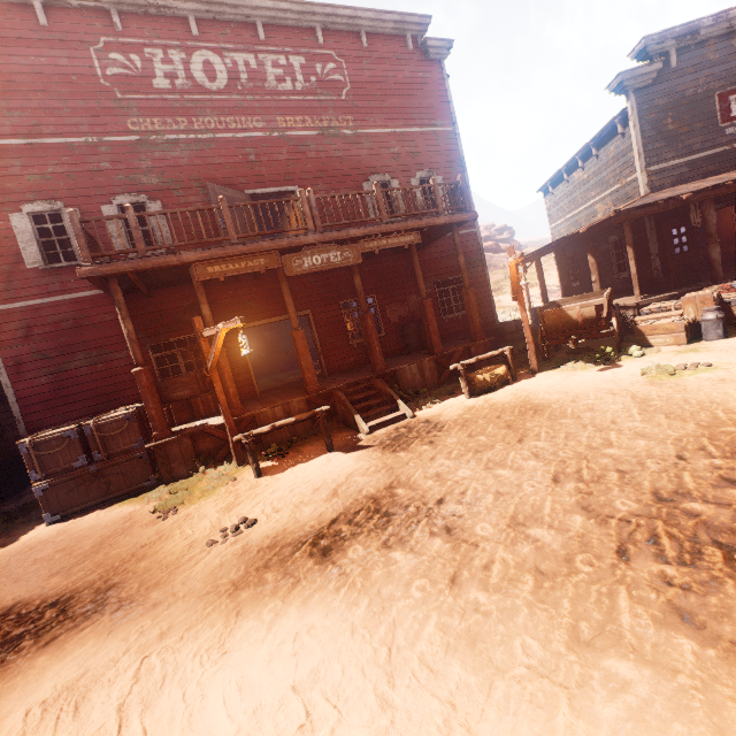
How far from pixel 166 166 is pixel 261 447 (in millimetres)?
8628

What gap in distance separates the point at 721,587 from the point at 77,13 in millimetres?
16715

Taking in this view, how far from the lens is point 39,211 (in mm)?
9531

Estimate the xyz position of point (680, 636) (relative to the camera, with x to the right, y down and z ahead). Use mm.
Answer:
(1940, 1669, 2287)

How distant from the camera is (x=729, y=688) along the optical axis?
197 centimetres

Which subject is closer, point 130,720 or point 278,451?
point 130,720

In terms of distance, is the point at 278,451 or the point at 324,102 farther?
the point at 324,102

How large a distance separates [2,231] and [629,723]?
13945mm

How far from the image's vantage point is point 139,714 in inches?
106

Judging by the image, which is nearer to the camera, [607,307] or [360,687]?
[360,687]

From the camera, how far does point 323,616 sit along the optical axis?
3.18 meters

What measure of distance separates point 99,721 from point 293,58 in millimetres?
15909

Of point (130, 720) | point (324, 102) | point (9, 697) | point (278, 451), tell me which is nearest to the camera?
point (130, 720)

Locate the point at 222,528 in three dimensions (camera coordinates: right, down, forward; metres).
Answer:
(-2.08, 2.30, 5.27)

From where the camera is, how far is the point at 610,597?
106 inches

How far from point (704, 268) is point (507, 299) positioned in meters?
20.3

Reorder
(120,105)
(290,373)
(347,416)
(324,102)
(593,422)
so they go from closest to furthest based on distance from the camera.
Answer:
1. (593,422)
2. (347,416)
3. (120,105)
4. (324,102)
5. (290,373)

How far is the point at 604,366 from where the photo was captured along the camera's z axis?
348 inches

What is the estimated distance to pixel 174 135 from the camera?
35.3 ft

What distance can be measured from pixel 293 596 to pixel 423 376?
308 inches

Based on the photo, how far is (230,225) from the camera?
8445 mm

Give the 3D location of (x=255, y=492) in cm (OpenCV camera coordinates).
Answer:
(-196, 218, 643)

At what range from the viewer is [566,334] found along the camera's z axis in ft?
33.5
